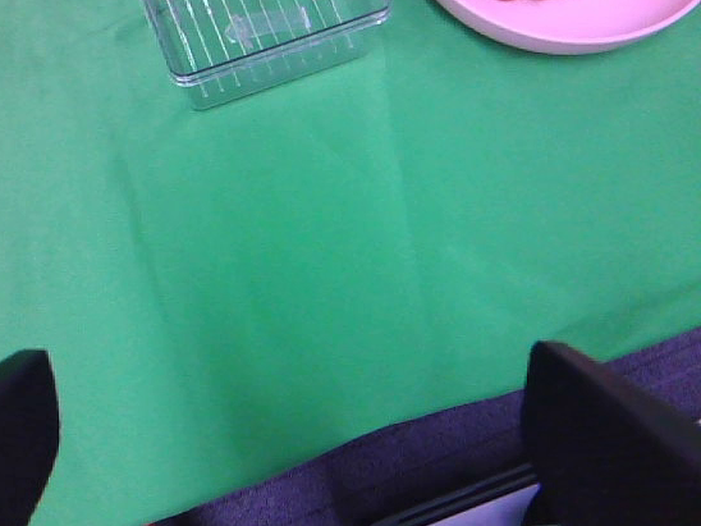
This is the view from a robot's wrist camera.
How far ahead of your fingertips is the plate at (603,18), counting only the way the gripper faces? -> Roughly 12.7 inches.
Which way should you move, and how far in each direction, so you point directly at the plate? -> 8.1 inches to the right; 2.0 inches up.
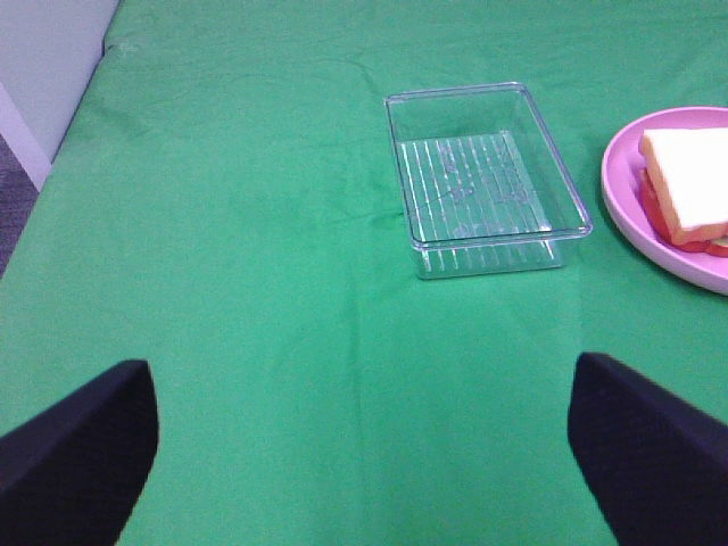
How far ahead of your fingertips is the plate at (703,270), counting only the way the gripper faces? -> Roughly 10.6 inches.
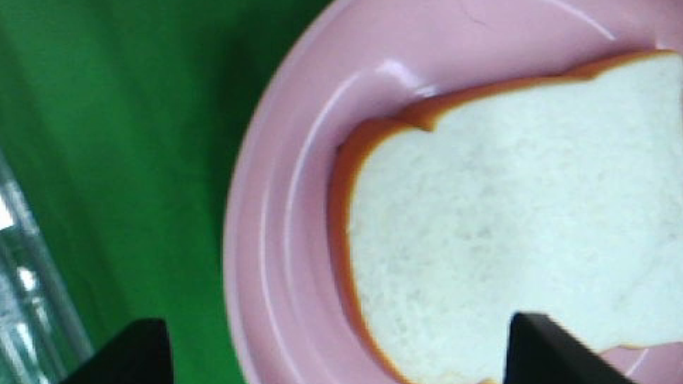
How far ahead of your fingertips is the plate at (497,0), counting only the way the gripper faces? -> Roughly 5.5 inches.
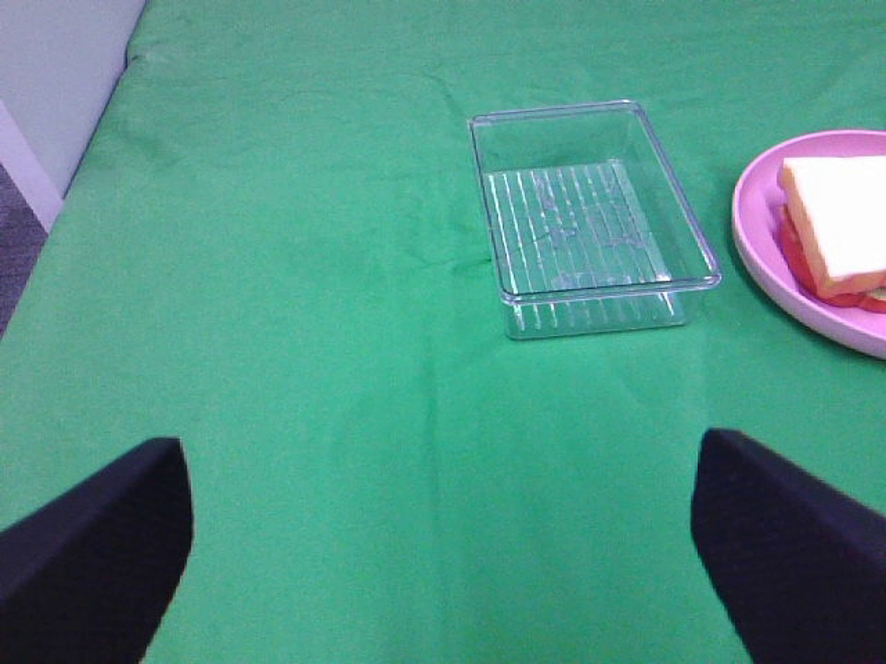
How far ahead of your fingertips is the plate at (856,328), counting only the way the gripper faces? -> Roughly 10.6 inches.
